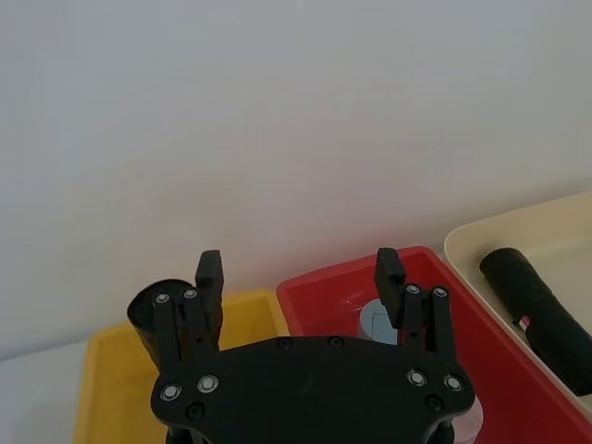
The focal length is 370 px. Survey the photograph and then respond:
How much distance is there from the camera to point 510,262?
0.450 m

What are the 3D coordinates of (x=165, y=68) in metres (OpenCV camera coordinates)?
(-0.102, -0.121, 0.283)

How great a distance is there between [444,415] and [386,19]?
1.035 ft

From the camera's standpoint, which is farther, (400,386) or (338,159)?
(338,159)

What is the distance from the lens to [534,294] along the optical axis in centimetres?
41.0

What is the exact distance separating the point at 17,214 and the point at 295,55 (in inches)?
11.30

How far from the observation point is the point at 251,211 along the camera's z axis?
0.383 metres

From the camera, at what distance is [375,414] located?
9.8cm

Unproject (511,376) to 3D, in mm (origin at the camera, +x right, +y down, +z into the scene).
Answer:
(185, 132, 309)

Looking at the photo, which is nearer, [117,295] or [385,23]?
[385,23]

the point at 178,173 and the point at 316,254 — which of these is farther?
the point at 316,254

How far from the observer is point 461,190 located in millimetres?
465

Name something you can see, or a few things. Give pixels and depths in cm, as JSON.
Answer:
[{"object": "dark cylinder", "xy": [541, 315], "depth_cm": 39.1}]

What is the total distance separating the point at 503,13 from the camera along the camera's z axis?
34.3 cm

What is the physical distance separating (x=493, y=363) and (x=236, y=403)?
1.022 feet

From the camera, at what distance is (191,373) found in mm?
110

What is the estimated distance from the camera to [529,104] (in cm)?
42.1

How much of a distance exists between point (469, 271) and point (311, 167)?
26.3cm
